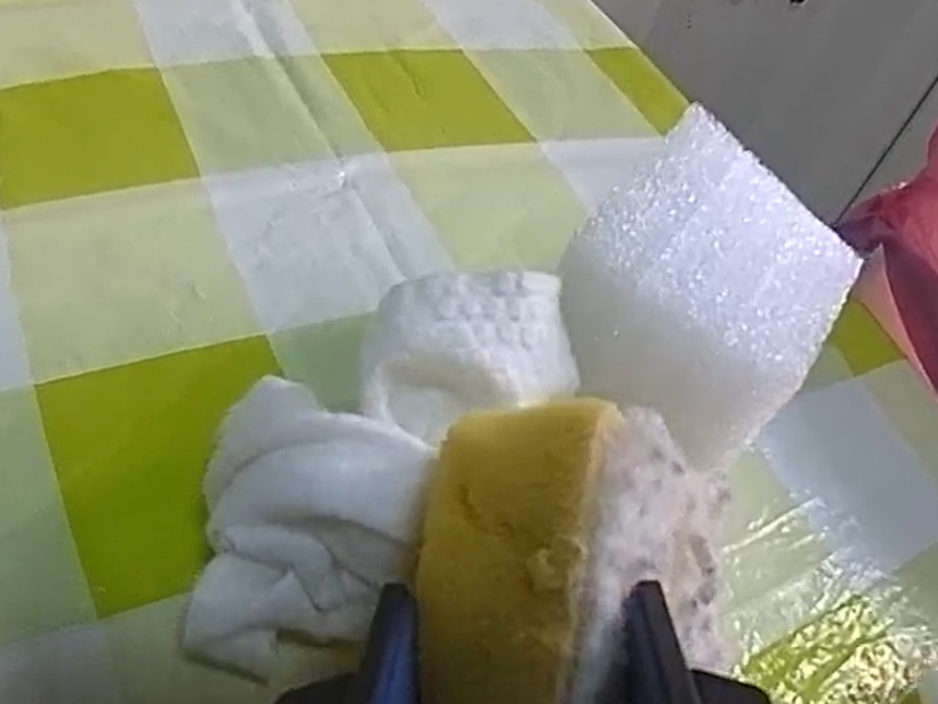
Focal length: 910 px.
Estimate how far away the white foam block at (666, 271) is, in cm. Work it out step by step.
Real span ≈ 5.0 cm
Endpoints: (598, 208), (794, 389)
Span in the image = √((794 - 598)² + (389 - 208)²) = 267 px
Distance = focal length · real span / span in the image = 910 · 5.0 / 267 = 17.0 cm
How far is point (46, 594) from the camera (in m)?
0.15
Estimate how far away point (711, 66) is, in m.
0.62
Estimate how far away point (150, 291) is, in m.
0.20
